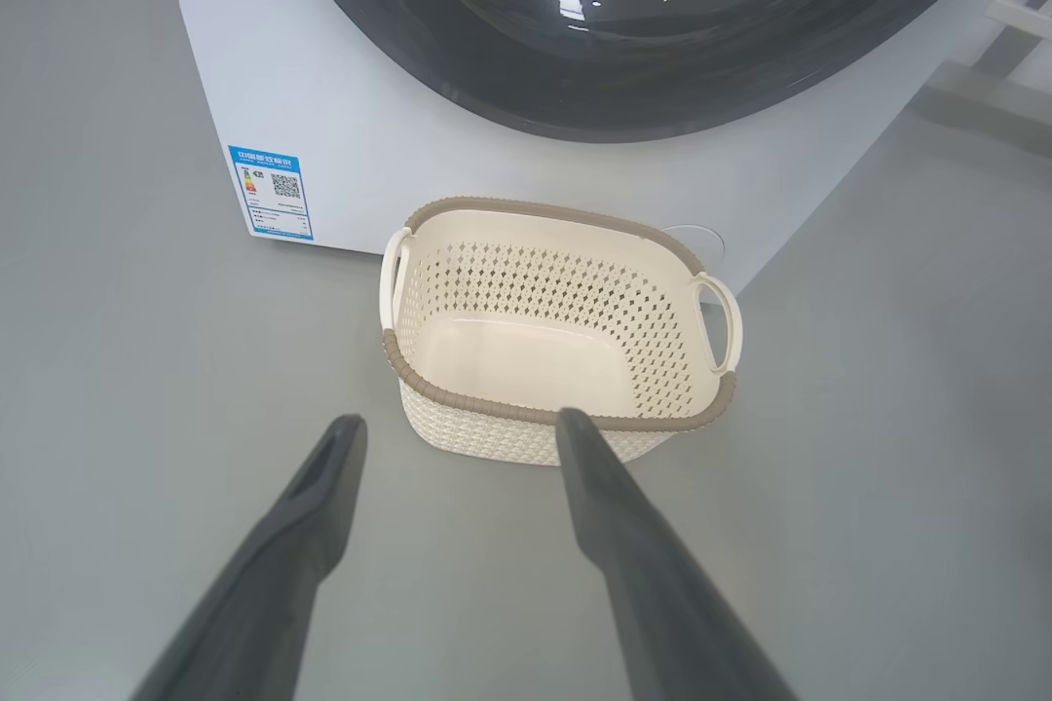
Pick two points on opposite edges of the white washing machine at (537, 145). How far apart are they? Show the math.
Physical size ≈ 56.7 cm
Endpoints: (222, 145), (869, 145)
Size in the image = 869 - 222 = 647 px
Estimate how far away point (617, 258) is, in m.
0.482
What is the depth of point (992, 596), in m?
0.431
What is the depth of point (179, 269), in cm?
51.2
